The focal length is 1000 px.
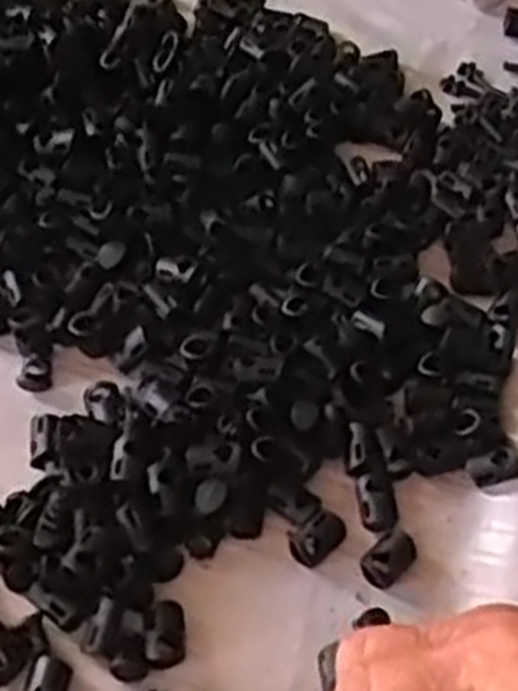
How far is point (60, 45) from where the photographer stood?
46.7 cm

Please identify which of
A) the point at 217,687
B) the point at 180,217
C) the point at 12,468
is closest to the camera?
the point at 217,687

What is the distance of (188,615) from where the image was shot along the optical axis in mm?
359

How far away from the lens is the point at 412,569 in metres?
0.367

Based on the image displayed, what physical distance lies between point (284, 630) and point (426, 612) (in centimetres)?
5.0

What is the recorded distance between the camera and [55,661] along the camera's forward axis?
34.1 centimetres

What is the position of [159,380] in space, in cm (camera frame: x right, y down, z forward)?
(-3.8, 1.3, 39.6)

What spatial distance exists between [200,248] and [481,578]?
0.178 m

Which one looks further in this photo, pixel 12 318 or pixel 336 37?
pixel 336 37

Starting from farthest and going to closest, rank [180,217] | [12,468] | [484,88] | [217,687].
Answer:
[484,88], [180,217], [12,468], [217,687]

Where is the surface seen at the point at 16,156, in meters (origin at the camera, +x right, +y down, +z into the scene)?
(-0.109, -0.085, 0.453)

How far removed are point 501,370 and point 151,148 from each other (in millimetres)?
182

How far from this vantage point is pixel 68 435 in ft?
1.253

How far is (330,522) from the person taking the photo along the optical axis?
0.368m

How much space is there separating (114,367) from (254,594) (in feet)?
0.345

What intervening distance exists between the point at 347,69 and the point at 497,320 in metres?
0.159

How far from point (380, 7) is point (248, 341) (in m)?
0.228

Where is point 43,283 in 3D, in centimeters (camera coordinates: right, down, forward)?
(-8.6, -2.6, 41.2)

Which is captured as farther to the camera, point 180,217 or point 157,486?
point 180,217

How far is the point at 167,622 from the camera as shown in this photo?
1.148ft

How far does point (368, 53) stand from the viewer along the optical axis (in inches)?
19.87

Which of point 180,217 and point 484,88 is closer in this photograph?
point 180,217

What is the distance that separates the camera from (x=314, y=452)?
1.253 feet
